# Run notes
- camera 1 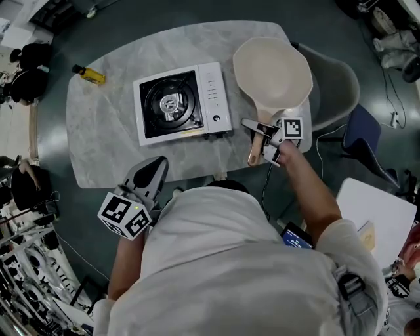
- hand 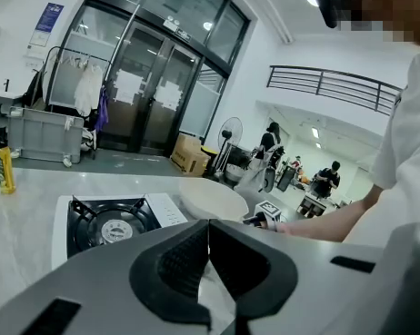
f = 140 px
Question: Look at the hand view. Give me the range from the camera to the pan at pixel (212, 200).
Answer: 0.66 m

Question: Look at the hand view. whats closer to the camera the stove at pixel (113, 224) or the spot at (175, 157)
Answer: the stove at pixel (113, 224)

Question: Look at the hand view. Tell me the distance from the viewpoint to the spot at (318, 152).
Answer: 5.07 m

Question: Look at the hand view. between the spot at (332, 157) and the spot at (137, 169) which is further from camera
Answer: the spot at (332, 157)

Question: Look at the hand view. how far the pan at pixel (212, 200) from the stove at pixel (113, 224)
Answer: 0.46 m

